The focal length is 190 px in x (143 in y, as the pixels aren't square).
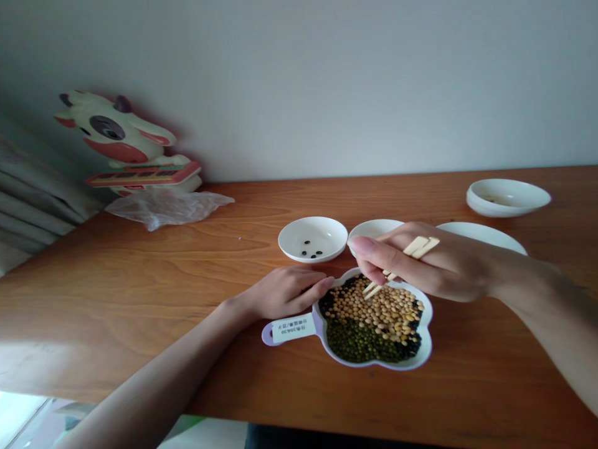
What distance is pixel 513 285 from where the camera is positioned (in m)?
0.114

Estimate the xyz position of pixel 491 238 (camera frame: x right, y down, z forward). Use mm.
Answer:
(277, 26, 253)

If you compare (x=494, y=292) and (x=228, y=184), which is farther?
(x=228, y=184)

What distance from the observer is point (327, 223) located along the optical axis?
331 millimetres

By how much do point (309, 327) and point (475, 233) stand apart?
289mm

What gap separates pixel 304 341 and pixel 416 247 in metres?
0.228

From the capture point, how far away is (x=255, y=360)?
243 mm

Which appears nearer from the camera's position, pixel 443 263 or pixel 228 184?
pixel 443 263

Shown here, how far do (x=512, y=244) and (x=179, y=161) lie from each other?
0.728 metres

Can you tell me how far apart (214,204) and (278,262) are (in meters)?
0.273

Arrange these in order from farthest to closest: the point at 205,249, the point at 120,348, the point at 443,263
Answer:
the point at 205,249 → the point at 120,348 → the point at 443,263

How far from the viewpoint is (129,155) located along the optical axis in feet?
1.711

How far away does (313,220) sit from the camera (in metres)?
0.342

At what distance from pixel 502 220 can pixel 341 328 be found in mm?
402

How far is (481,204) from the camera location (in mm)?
332

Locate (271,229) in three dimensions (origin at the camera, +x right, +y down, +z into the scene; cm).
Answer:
(-6.0, 1.5, 43.3)

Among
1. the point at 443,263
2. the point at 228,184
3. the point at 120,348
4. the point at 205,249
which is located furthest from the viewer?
the point at 228,184

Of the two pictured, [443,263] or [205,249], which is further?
[205,249]

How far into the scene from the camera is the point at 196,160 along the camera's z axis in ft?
1.841

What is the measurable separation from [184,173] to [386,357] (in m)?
0.624

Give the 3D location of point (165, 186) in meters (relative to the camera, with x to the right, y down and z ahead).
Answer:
(-0.346, -0.130, 0.544)

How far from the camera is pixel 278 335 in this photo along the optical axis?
226mm

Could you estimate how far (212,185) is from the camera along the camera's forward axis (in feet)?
2.098
